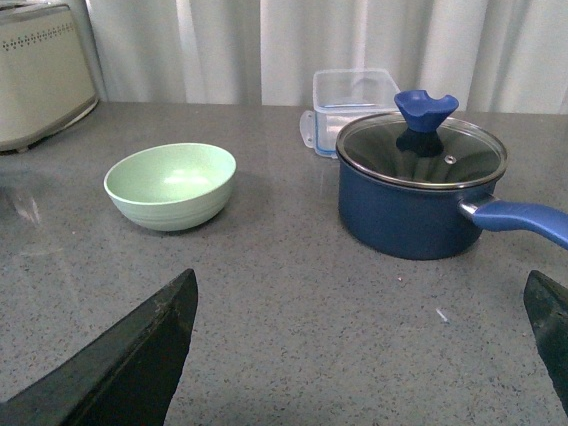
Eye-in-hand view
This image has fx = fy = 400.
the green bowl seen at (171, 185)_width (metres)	0.125
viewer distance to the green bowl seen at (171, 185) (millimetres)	484
